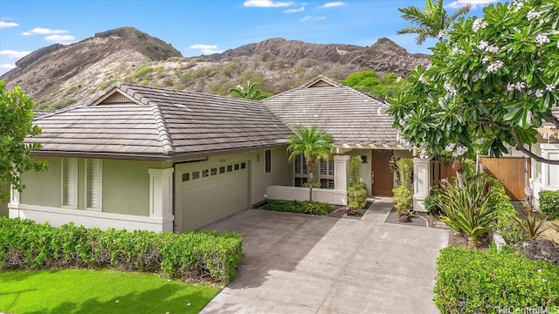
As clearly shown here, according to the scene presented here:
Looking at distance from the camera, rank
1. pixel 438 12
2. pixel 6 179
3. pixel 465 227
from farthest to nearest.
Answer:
1. pixel 438 12
2. pixel 465 227
3. pixel 6 179

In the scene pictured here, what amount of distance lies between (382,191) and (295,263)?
10.0m

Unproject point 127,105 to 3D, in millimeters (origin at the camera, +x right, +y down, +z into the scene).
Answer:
(-5820, -1985, 13445)

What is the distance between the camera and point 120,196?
1077 centimetres

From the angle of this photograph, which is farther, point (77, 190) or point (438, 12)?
point (438, 12)

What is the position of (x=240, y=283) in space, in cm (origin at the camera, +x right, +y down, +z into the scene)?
(-91, 296, 827)

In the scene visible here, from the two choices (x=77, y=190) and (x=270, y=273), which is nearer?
(x=270, y=273)

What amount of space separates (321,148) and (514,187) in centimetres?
995

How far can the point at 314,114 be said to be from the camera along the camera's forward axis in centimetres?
2077

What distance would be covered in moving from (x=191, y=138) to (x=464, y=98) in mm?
8307

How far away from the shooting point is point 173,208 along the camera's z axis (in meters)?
11.1

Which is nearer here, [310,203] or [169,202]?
[169,202]

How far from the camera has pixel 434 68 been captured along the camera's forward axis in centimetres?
581

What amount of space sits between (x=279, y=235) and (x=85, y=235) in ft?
19.2

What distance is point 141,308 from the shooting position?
7.15m

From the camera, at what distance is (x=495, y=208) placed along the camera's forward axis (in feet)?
36.7

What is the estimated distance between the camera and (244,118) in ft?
57.8

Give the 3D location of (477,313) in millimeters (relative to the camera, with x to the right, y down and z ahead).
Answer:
(3468, 2748, 6172)

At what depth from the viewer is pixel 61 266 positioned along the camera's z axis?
9.25 m

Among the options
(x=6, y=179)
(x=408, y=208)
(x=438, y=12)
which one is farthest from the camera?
(x=438, y=12)

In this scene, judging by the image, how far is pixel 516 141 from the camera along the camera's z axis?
21.4 feet

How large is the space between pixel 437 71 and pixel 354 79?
53467 mm

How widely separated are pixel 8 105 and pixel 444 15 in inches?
797
